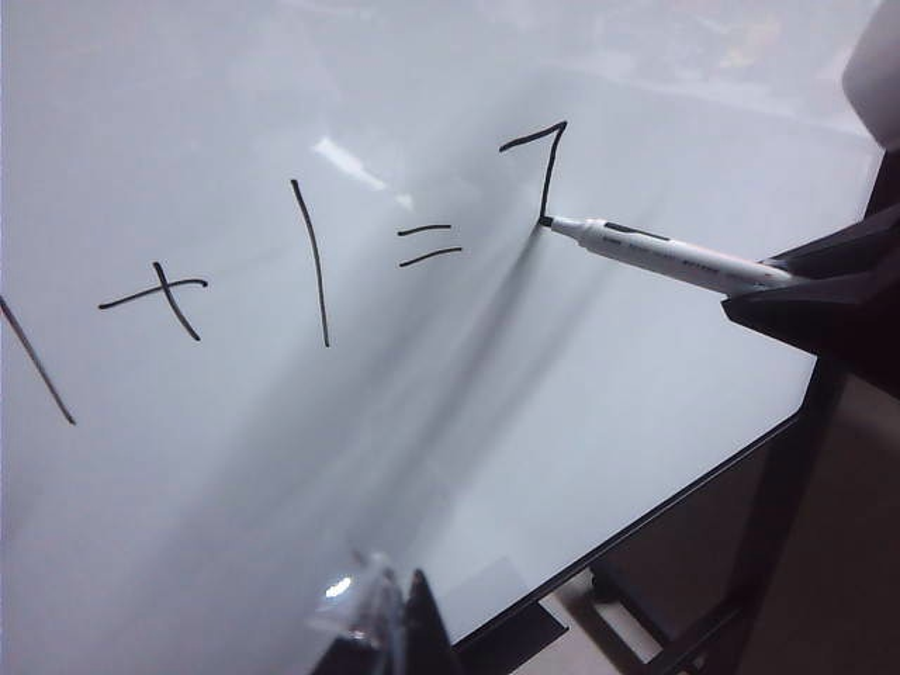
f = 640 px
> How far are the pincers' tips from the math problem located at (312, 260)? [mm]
Approximately 167 millimeters
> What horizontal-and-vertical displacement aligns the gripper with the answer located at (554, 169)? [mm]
48 millimeters to the right; 8 millimeters up
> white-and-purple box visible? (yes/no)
No
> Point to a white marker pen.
(661, 252)
